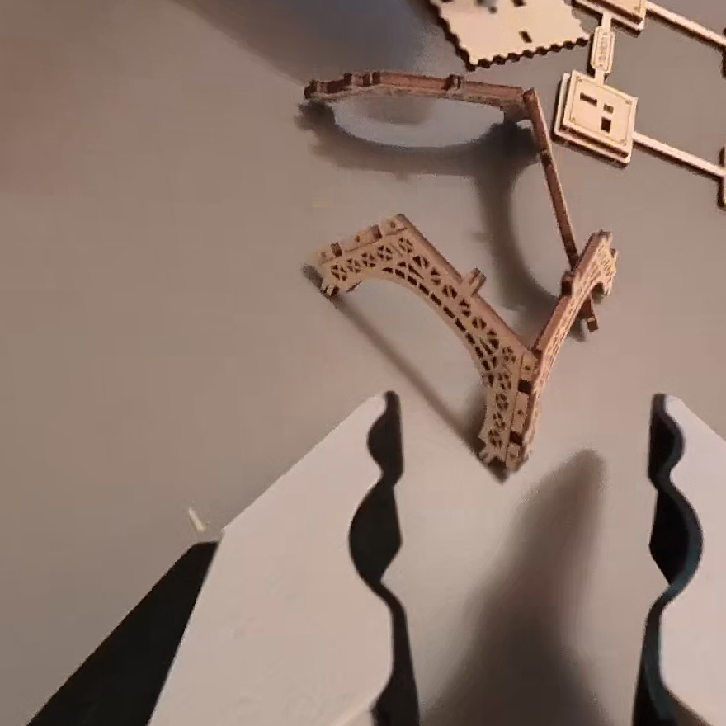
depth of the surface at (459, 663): 13.5 cm.
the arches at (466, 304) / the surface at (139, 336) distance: 7.0 cm.
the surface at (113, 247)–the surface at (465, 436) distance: 8.7 cm.
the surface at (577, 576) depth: 14.5 cm.
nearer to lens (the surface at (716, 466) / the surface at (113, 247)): The surface at (716, 466).
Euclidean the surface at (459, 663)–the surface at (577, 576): 3.5 cm.
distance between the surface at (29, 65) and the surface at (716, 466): 17.6 cm.
